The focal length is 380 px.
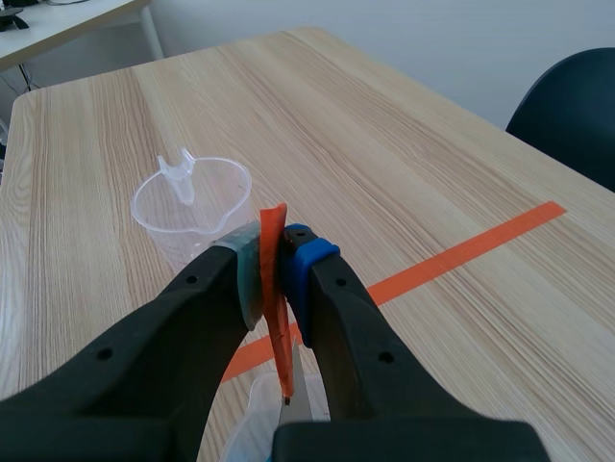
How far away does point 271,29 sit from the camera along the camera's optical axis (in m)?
1.023

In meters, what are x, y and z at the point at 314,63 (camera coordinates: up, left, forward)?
(0.295, -0.002, 0.668)

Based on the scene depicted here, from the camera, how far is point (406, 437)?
0.044m

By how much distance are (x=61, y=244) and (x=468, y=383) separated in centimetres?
40.0

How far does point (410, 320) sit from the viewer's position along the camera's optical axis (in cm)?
29.7

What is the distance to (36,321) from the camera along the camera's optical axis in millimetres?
319

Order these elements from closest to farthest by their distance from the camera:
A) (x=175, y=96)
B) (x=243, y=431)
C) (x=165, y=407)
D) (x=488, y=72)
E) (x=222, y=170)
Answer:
(x=165, y=407)
(x=243, y=431)
(x=222, y=170)
(x=175, y=96)
(x=488, y=72)

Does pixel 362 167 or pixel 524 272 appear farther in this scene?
pixel 362 167

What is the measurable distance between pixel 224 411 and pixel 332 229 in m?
0.189

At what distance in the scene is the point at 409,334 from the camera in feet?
0.947

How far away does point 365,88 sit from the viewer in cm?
58.6

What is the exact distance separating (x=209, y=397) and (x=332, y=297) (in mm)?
41

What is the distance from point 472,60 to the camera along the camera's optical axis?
0.861m

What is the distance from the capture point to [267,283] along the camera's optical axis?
0.377 ft

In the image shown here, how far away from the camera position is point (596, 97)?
0.471 meters

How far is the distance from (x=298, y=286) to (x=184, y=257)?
0.708ft

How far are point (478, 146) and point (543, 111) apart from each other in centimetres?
14.8

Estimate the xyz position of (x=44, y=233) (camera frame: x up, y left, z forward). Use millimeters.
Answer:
(-5, 289, 399)

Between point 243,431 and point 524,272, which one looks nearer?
point 243,431

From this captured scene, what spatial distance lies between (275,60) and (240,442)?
0.635m

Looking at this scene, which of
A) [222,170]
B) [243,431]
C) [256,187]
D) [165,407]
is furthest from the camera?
[256,187]

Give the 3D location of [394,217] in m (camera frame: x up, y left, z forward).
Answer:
(0.012, -0.081, 0.380)

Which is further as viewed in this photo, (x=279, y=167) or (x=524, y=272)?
(x=279, y=167)
